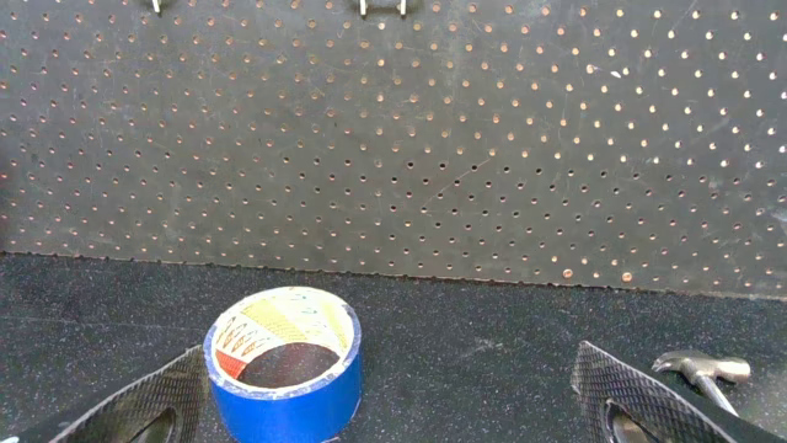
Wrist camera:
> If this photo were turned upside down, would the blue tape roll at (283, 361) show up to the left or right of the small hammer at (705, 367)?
right
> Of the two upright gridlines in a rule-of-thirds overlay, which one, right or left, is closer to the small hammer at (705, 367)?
right
